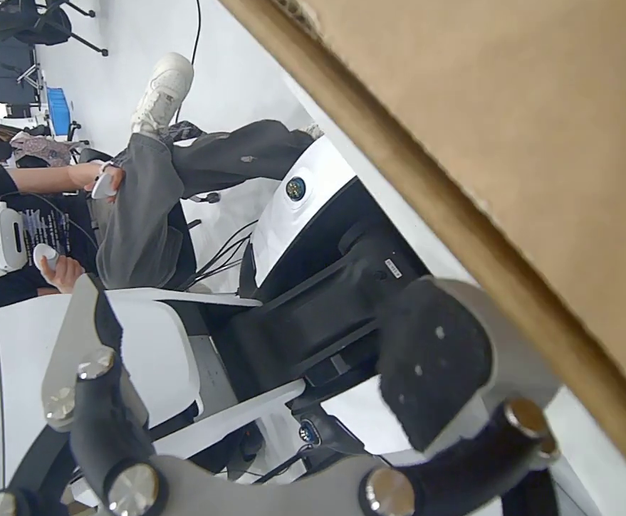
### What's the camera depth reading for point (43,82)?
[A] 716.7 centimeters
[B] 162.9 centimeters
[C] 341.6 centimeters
C

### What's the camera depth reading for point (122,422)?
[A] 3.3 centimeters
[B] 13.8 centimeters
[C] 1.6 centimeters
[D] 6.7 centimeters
D

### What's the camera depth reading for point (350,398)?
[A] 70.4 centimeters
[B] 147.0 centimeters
A

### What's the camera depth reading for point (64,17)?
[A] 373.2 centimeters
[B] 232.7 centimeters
B

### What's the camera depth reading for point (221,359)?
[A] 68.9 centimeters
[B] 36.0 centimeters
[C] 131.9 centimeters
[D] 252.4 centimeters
A

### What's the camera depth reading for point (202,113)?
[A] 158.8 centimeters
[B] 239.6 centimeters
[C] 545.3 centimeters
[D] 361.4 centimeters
A

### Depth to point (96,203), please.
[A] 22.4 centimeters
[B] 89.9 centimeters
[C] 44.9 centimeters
B

